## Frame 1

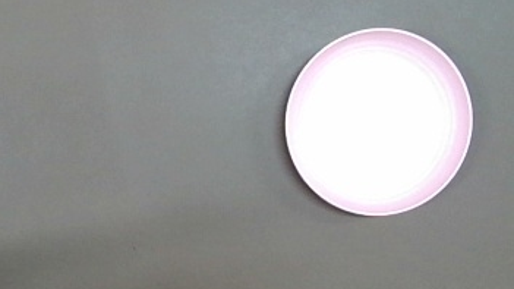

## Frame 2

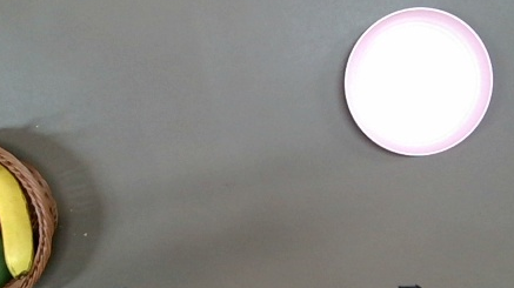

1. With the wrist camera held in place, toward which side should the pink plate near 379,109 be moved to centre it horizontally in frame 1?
left
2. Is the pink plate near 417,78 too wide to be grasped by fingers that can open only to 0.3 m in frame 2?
no
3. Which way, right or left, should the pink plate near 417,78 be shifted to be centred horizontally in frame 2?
left
